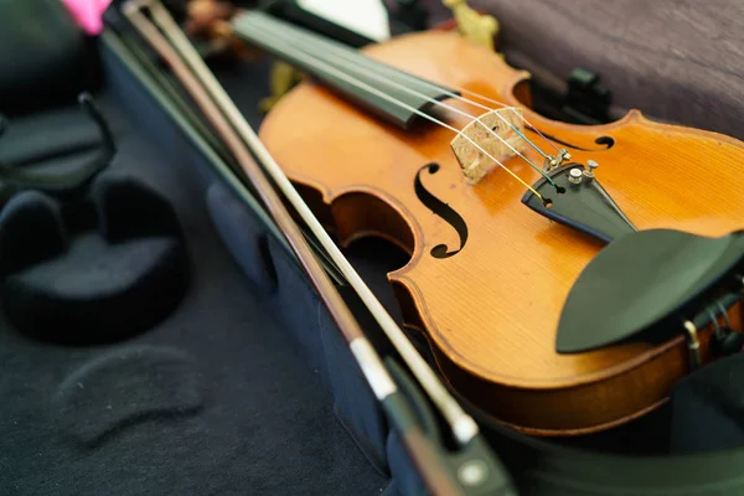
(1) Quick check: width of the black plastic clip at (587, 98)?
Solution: 1.2 inches
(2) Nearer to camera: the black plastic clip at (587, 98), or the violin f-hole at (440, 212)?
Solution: The violin f-hole
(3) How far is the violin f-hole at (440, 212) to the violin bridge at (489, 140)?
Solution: 1.8 inches
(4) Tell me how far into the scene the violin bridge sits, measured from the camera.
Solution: 19.3 inches
